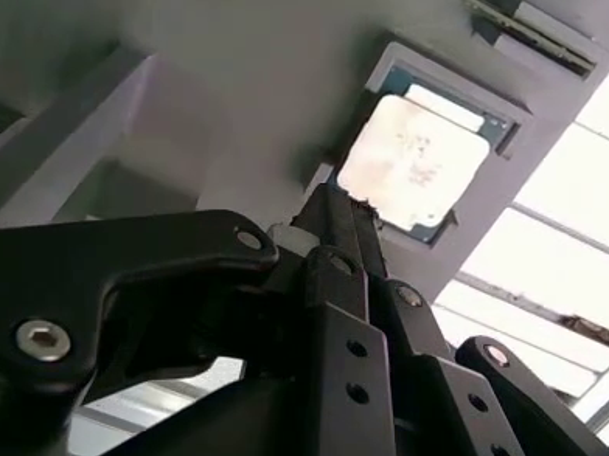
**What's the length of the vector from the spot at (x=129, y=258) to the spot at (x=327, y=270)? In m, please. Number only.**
0.040

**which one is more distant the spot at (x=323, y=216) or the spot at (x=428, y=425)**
spot at (x=323, y=216)

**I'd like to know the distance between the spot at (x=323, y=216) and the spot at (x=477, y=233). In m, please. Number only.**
0.115

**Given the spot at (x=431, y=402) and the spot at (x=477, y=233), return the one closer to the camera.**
spot at (x=431, y=402)

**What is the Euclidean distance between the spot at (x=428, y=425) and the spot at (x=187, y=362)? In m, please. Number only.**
0.043

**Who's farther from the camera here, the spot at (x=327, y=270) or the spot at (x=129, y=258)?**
spot at (x=327, y=270)

